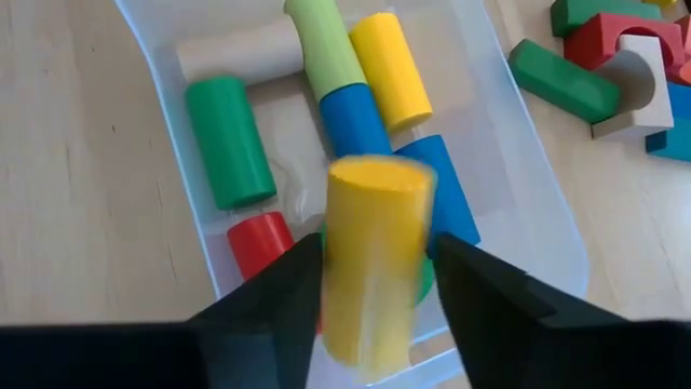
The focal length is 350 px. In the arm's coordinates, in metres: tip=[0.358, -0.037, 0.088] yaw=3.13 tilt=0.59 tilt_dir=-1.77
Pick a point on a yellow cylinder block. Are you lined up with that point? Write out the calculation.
Yellow cylinder block: pixel (371, 254)
Going straight down, the gripper lands at: (378, 253)
Error right in the picture ≈ -0.007 m
Error up in the picture ≈ -0.001 m
Picture right, in the arm's axes = (cos(yaw), sin(yaw)) = (cos(3.13), sin(3.13)) = (-1.000, 0.012)
Picture up, in the arm's axes = (-sin(yaw), cos(yaw)) = (-0.012, -1.000)
Move = error right × picture right + error up × picture up = -0.007 × (-1.000, 0.012) + (-0.001) × (-0.012, -1.000) = (0.007, 0.001) m
Goal = tip + move = (0.358, -0.037) + (0.007, 0.001) = (0.365, -0.036) m
Distance to move = √(0.007² + 0.001²) = 0.007 m
Lined up (within 0.02 m)? 0.007 < 0.02, so yes
